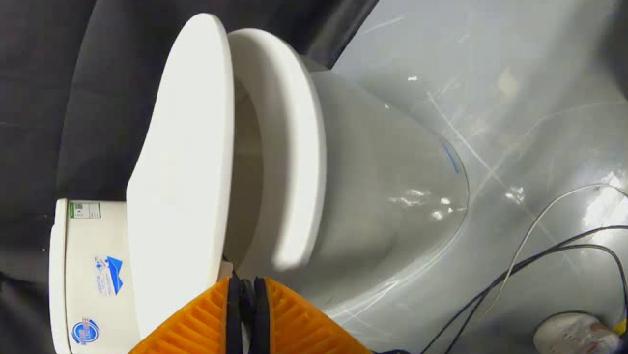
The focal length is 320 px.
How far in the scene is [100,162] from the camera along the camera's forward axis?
2.304 feet

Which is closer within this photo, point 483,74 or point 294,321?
point 294,321

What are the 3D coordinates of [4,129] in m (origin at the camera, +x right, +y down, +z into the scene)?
(-0.716, -0.118, 0.469)

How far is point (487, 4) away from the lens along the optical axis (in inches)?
20.48

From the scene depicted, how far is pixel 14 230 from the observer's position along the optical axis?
27.44 inches

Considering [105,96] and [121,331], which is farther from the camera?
[105,96]

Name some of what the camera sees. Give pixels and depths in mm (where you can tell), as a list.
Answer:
- seat [291, 148]
- shoe [571, 339]
- toilet lid [185, 183]
- tank [88, 279]: 418 mm

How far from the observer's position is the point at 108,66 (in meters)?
0.526

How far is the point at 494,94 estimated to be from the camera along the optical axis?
515mm

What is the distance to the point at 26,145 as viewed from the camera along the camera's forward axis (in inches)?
21.16

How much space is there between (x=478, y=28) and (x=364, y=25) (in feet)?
1.084

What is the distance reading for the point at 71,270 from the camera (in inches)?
15.98

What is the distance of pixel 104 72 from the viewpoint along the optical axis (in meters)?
0.532

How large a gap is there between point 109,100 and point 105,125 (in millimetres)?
83

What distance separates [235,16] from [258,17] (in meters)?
0.056

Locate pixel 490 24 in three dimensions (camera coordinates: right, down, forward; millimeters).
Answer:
(401, -347, 523)

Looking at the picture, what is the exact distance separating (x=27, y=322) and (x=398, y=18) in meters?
1.714
